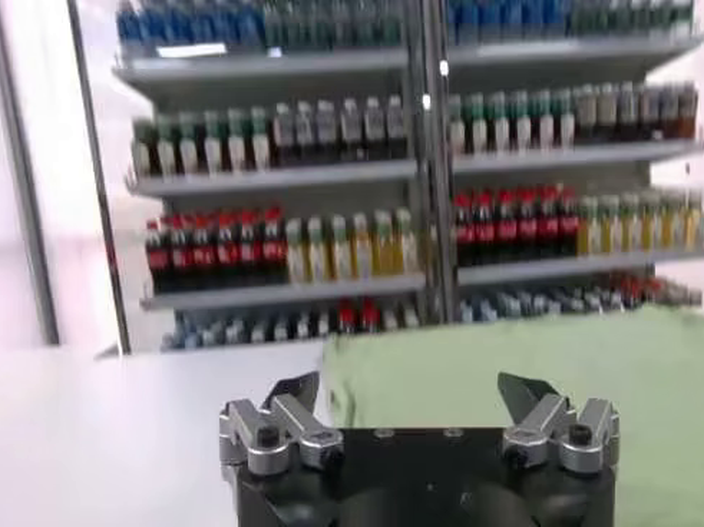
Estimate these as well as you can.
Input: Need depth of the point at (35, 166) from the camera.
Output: That's 212.5cm.
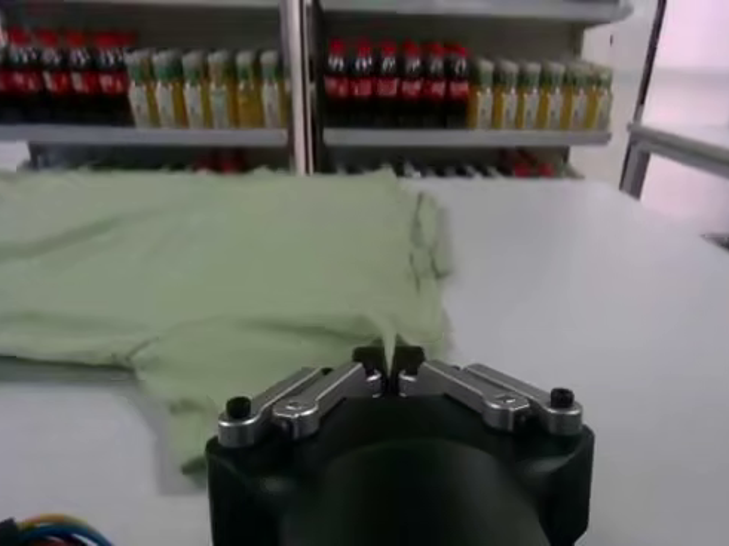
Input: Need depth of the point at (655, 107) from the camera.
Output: That's 207.2cm.
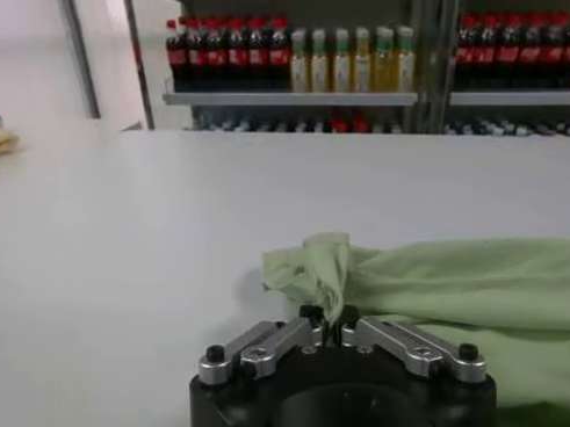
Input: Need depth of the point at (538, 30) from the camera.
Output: That's 119.6cm.
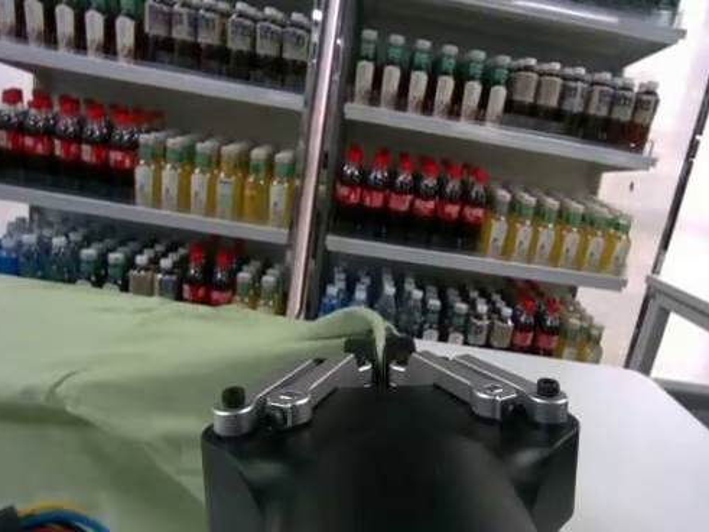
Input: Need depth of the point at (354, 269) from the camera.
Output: That's 159.2cm.
